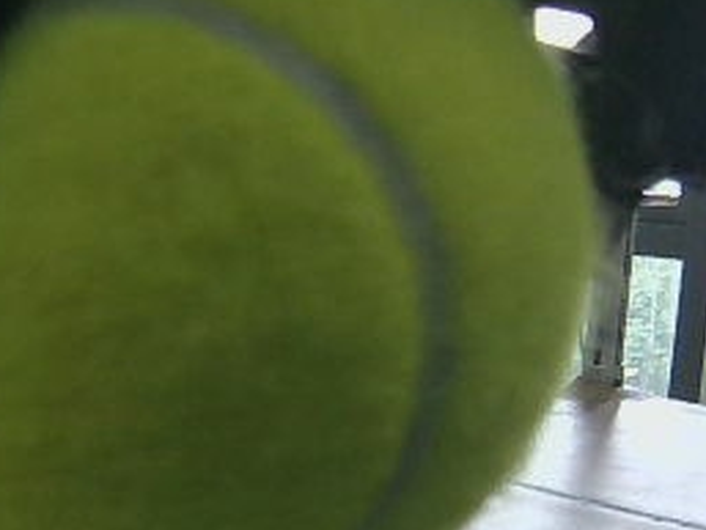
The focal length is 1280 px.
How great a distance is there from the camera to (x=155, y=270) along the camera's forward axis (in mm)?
89

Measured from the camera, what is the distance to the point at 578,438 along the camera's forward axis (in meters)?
1.178

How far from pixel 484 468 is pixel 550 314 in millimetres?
14

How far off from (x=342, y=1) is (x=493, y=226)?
0.78 inches

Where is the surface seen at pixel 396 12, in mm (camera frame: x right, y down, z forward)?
(3, -18, 97)

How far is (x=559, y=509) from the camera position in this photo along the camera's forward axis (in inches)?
37.36

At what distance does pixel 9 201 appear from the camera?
8.9 centimetres

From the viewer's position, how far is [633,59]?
16.6 cm

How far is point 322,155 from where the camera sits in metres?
0.092

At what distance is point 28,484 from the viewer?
9.3 centimetres

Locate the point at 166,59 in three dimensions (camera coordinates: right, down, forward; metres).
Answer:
(-0.013, -0.014, 0.091)

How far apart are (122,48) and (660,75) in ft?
0.301

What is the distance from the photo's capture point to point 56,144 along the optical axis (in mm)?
89

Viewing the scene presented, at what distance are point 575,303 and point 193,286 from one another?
1.26 inches

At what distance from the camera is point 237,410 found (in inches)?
3.64

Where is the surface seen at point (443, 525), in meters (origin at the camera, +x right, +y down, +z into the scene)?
(0.008, 0.022, 0.107)
